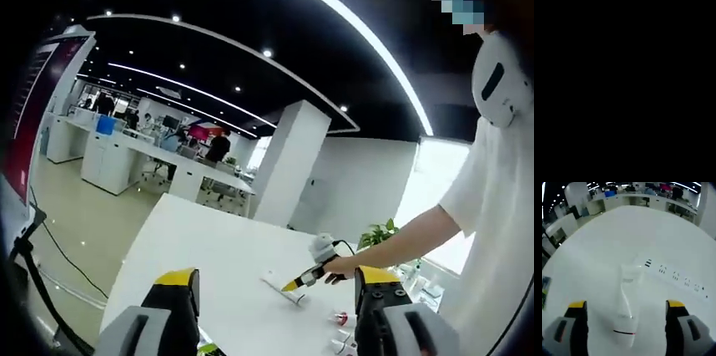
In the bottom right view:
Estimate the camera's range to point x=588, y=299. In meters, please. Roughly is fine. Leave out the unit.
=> 0.16
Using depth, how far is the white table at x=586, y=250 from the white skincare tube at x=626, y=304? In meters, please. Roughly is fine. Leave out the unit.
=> 0.23
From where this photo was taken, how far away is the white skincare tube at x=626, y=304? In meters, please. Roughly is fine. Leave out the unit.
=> 0.15
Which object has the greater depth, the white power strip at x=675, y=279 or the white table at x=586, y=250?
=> white table
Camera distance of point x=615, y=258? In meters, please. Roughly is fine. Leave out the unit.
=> 0.21
